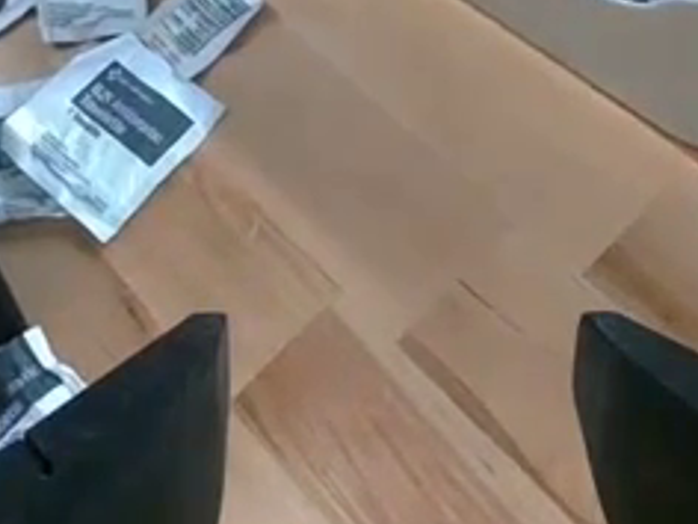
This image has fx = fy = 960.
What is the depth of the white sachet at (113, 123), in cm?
30.2
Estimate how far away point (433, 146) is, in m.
0.276
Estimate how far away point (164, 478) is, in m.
0.077
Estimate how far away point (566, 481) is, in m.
0.230
